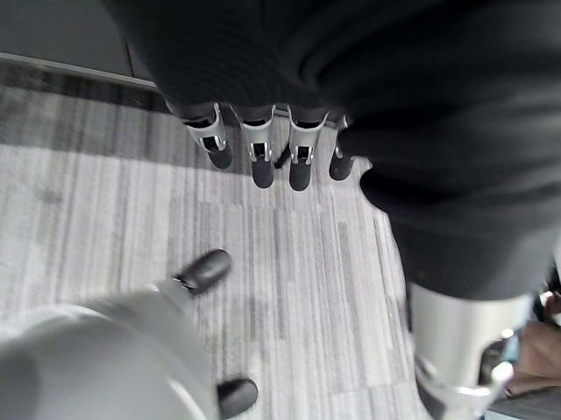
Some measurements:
Q: Compute the depth of point (308, 342) in camera coordinates. Measure in cm.
A: about 71 cm
Q: Compute the depth of point (470, 252) in camera coordinates. Measure in cm.
A: about 6 cm
Q: Compute the depth of point (133, 34) in camera coordinates. Measure in cm.
A: about 6 cm
Q: Compute the depth of point (399, 178) in camera coordinates. Measure in cm.
A: about 6 cm
